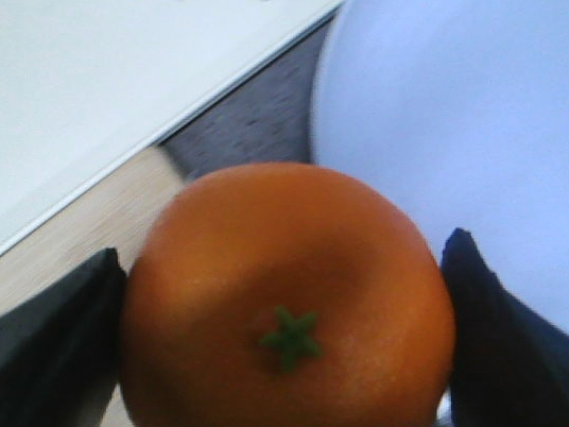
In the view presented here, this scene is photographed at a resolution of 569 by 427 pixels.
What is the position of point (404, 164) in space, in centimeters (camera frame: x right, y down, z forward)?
(4.9, -2.0, 21.1)

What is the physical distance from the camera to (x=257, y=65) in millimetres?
227

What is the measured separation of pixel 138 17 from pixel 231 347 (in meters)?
0.20

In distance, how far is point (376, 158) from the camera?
0.698ft

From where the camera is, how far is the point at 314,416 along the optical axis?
0.08 meters

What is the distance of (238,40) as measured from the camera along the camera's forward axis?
232mm

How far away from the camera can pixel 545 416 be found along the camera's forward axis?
7.6cm

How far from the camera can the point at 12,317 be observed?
0.268ft

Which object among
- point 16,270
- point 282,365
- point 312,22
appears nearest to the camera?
point 282,365

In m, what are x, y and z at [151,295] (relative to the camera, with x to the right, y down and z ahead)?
(-0.023, 0.014, 0.094)

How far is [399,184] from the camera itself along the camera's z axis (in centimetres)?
21.0

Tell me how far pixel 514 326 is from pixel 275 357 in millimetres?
39

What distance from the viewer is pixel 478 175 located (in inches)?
8.19

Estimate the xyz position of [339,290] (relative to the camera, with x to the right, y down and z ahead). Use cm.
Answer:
(0.9, 1.3, 8.7)

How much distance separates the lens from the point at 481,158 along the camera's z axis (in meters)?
0.21

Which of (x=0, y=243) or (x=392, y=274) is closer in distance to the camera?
(x=392, y=274)

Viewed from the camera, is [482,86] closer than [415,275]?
No

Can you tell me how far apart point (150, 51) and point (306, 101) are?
7.6cm

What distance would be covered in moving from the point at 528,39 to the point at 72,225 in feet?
0.67

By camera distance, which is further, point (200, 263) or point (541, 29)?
point (541, 29)

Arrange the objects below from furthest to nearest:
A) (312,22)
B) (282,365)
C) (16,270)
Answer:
(312,22)
(16,270)
(282,365)

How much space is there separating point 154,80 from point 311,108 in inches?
2.83
